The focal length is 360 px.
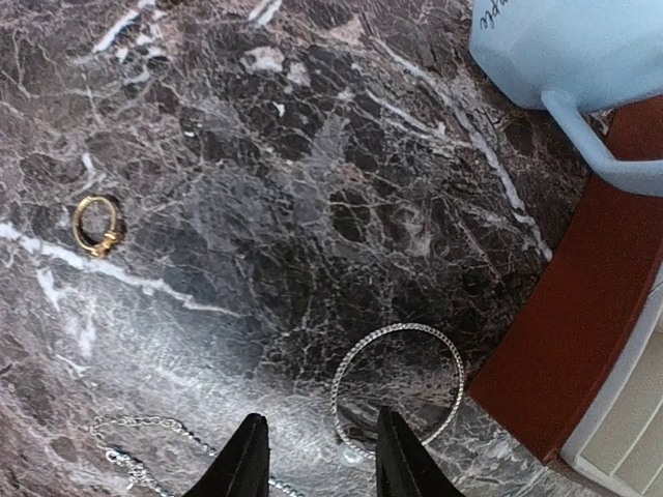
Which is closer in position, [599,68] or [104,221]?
[599,68]

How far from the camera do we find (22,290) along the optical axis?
119 millimetres

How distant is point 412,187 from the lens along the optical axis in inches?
5.09

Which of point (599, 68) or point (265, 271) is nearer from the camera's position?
point (599, 68)

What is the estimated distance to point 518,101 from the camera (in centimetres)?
12.2

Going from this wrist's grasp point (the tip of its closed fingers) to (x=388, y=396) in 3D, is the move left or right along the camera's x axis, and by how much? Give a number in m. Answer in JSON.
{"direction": "right", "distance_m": 0.026}

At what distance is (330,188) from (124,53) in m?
0.107

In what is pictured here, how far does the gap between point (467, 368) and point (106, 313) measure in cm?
14.9

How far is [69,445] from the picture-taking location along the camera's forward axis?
0.123m

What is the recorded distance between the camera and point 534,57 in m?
0.089

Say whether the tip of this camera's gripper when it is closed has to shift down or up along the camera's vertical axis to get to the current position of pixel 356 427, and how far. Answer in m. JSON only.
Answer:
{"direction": "down", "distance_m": 0.020}

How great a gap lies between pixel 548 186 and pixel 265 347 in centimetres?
13.7

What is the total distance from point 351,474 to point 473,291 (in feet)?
0.308

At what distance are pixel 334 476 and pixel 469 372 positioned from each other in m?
0.074

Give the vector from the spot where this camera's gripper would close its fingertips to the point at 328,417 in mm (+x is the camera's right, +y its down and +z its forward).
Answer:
(2, 15, 37)

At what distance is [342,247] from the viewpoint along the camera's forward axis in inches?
5.05

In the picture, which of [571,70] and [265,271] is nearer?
[571,70]

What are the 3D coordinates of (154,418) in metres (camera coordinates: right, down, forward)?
(-0.070, 0.071, 0.125)

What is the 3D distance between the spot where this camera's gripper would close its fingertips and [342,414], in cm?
4.1

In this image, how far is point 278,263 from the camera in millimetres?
127

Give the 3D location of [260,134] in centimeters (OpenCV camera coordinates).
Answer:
(-2.3, -4.2, 12.5)

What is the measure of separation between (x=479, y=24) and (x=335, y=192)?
0.086 meters

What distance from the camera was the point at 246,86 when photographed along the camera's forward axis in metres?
0.123

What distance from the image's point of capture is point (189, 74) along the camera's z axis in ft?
0.399

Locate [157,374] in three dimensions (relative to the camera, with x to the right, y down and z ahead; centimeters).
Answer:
(-6.5, 5.0, 12.5)
